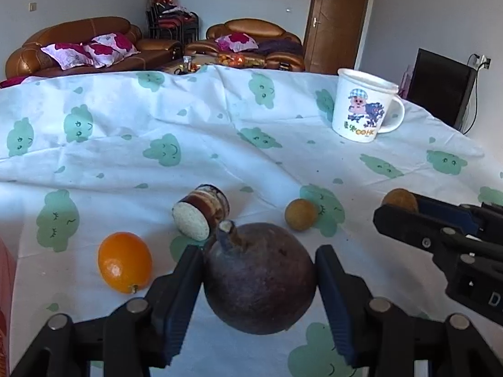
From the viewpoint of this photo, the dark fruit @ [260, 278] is 10 cm away.
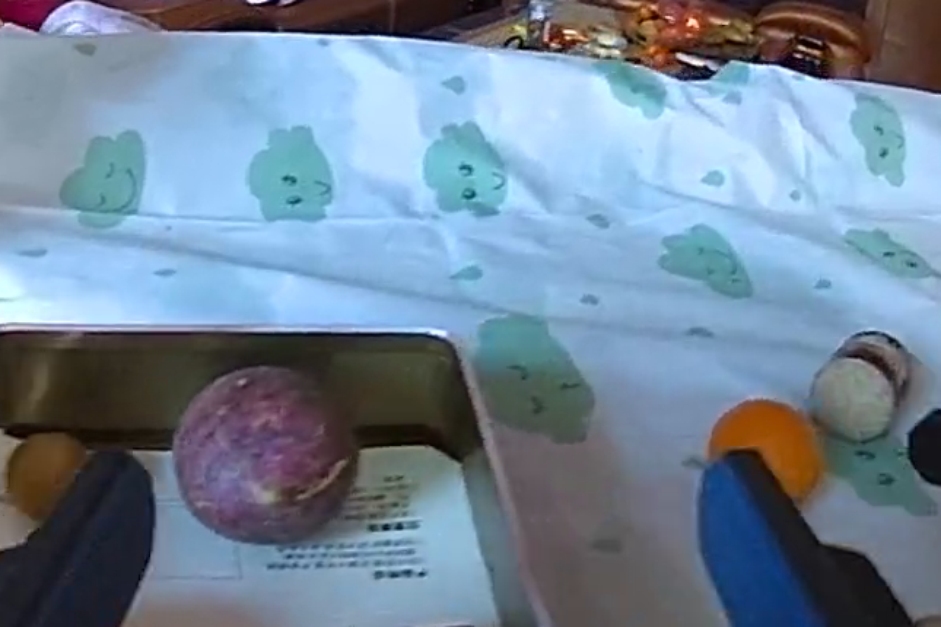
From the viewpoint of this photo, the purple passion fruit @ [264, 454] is 22 cm away.
